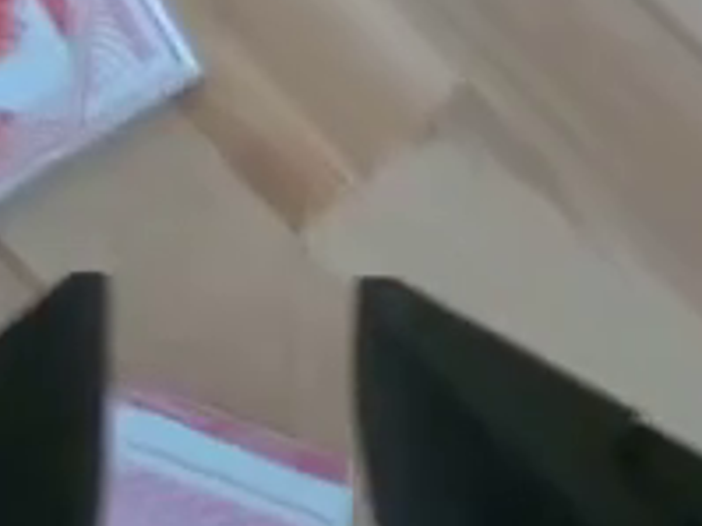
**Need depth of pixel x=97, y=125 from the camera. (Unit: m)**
0.205

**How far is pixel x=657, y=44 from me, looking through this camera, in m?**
0.226

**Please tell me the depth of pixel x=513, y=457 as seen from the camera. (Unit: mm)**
76

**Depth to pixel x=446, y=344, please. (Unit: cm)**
9.3

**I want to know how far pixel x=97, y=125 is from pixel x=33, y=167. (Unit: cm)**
1.4

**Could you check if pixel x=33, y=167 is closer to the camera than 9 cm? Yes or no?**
No

